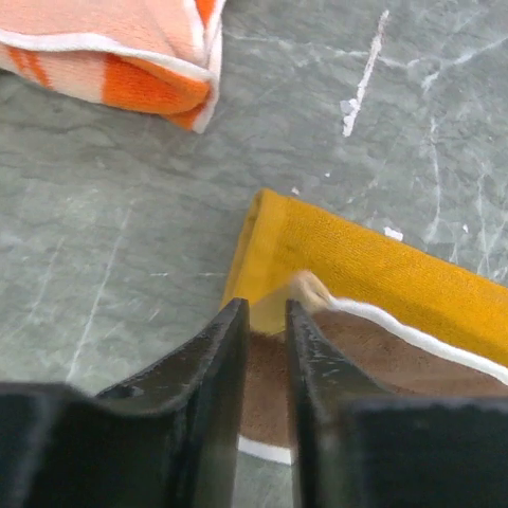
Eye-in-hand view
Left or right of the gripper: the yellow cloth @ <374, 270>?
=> Right, no doubt.
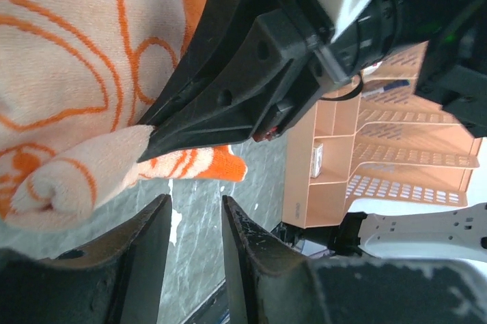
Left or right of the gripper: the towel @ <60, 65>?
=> Left, no doubt.
